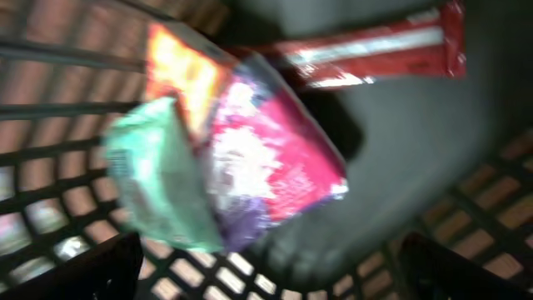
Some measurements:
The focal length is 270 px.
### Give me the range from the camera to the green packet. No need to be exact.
18 centimeters

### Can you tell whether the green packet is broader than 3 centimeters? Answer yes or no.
yes

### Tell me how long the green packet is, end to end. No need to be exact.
10 centimeters

